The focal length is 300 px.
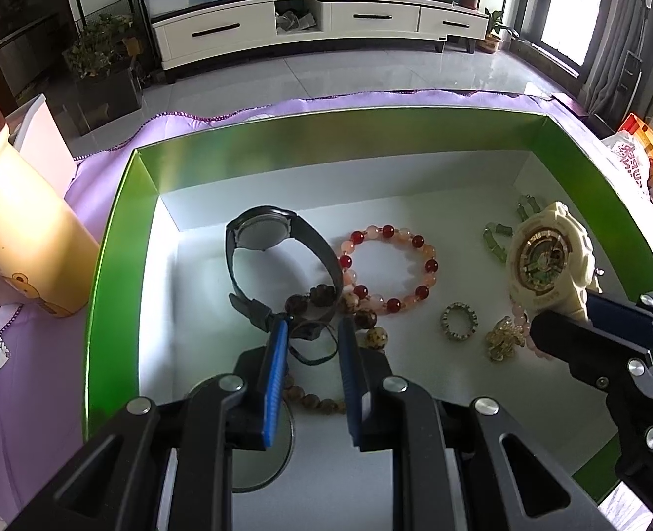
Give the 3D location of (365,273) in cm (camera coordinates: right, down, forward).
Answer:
(2.2, 0.5, 17.1)

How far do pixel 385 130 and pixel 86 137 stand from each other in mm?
1571

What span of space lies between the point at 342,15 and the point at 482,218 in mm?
1596

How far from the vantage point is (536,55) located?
1.591 metres

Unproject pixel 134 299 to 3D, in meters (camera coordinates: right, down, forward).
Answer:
(-0.083, 0.016, 0.112)

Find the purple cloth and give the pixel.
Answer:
(30, 381)

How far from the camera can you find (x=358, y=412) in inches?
2.96

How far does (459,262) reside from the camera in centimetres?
17.6

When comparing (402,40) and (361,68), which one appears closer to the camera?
(361,68)

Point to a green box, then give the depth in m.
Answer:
[114,253], 0.101 m

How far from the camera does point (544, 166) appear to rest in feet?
0.584

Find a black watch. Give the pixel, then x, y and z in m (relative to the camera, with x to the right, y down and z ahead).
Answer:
(262, 233), at (-0.035, -0.018, 0.164)

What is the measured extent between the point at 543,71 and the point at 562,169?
268.0cm

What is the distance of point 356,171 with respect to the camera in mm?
176

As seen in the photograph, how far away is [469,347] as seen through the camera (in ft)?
0.490

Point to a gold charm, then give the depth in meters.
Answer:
(504, 339), 0.147 meters

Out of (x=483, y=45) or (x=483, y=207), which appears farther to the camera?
(x=483, y=45)

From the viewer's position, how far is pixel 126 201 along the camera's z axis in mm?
114

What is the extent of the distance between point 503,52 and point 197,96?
2.458 m

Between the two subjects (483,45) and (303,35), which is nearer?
(303,35)

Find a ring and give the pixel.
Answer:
(459, 322)

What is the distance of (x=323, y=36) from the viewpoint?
1267 millimetres
